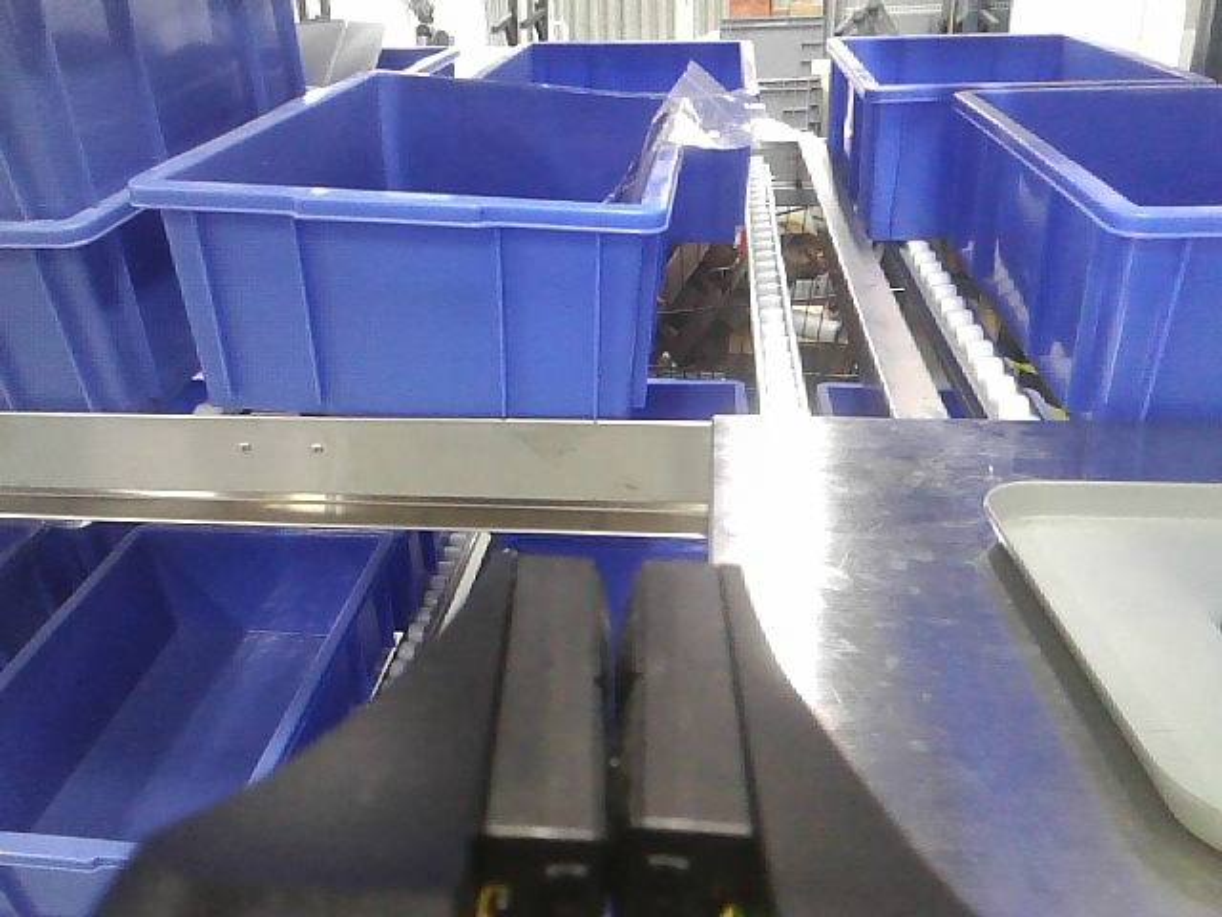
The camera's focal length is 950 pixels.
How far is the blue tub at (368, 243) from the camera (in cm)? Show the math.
True size ≈ 31.6 cm
Edge pixels: (171, 238), (665, 251)
Size in pixels = √((665 - 171)² + (251 - 238)²) = 494 px
Depth = focal length · true size / size in pixels = 950 · 31.6 / 494 = 60.8 cm
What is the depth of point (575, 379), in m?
0.640
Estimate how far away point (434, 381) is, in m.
0.649
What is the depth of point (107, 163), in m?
0.667
